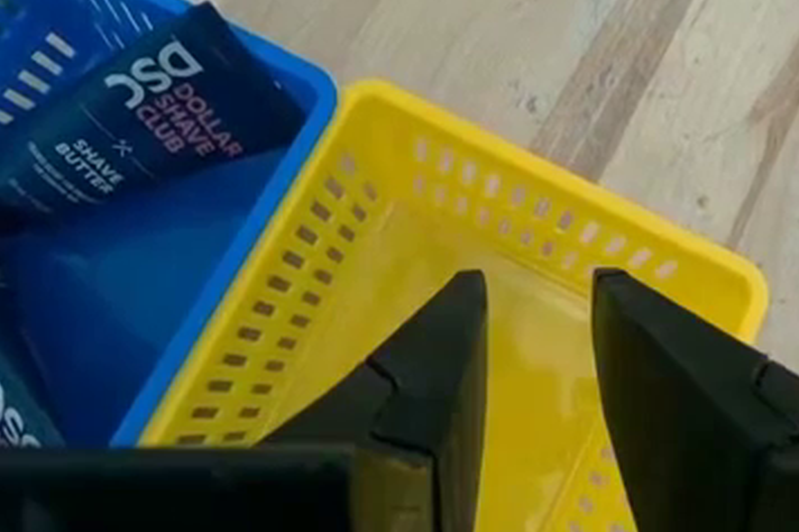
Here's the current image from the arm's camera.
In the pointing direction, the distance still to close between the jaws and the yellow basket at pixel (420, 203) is eleven centimetres.
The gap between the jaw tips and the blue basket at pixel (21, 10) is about eighteen centimetres.
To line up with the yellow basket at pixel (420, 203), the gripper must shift left.
